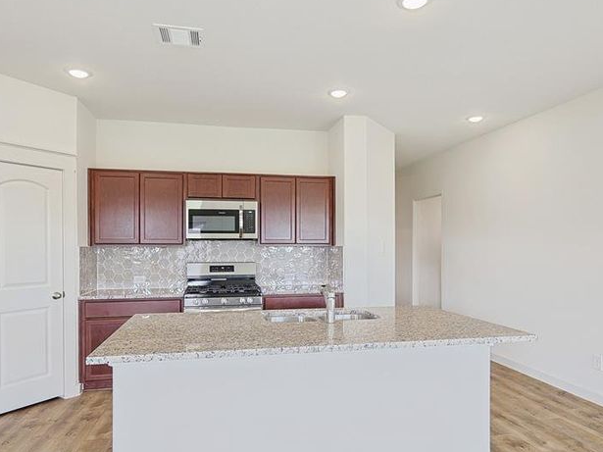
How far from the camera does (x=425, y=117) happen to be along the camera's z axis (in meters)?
4.41

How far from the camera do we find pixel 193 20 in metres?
2.56

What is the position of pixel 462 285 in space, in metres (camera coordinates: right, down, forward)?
(2.03, 0.77, 5.33)

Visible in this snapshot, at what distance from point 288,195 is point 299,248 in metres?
0.67

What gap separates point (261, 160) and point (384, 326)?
9.72ft

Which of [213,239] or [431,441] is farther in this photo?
[213,239]

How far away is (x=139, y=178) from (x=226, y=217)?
94 cm

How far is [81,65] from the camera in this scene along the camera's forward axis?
316 centimetres

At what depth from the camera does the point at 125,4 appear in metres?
2.38

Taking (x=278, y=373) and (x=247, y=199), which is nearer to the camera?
(x=278, y=373)

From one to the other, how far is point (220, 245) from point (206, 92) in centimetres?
167

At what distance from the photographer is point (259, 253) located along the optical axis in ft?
15.5

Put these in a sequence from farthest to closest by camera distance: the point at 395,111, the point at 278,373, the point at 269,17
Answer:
1. the point at 395,111
2. the point at 269,17
3. the point at 278,373

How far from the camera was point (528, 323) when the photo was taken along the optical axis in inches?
168

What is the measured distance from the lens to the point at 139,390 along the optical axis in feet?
6.44

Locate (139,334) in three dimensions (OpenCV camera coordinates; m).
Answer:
(-0.82, 0.56, 2.10)

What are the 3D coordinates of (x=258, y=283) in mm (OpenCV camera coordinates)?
(-484, 654, 4671)

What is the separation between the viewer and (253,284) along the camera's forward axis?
4.47 meters

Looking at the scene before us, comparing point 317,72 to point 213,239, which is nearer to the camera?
point 317,72

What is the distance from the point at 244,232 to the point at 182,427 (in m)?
2.56

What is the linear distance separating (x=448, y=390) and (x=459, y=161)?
3842 millimetres

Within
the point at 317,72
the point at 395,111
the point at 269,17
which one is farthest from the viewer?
the point at 395,111

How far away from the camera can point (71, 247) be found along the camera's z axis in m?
3.70
